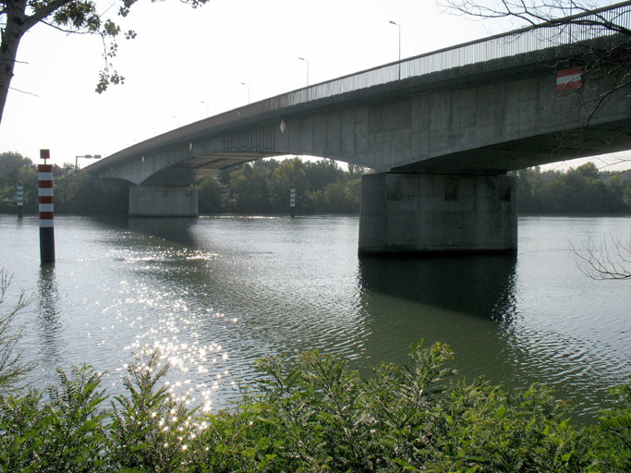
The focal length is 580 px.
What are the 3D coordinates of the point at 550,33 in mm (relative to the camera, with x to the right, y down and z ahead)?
(7388, -6385, 18250)

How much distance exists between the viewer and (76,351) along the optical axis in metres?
9.55

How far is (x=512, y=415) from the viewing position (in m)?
4.03

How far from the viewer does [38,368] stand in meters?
8.52

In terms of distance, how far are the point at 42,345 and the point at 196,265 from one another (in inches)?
494

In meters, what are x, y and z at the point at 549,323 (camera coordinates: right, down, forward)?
(5.01, 1.87, 12.43)

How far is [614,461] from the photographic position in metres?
3.29

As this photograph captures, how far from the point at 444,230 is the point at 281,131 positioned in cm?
1180

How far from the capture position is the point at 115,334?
35.3 ft

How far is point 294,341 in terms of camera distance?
34.2ft

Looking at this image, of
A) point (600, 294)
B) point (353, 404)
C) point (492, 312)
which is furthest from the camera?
point (600, 294)

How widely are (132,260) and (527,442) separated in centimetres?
2186

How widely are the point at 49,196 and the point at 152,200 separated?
159 feet

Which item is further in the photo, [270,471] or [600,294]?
[600,294]

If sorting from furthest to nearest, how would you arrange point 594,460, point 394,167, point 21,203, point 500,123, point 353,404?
point 21,203 > point 394,167 > point 500,123 > point 353,404 > point 594,460

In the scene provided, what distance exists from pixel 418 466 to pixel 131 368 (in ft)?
7.18

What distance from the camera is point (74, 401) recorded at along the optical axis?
389 centimetres

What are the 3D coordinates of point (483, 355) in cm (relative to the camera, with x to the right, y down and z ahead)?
(284, 200, 979)

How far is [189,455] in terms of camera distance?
3609 mm

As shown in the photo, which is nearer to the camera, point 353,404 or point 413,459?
point 413,459

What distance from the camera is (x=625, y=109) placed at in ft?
53.8

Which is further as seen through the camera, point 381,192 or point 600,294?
point 381,192

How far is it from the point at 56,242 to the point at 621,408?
3178 centimetres
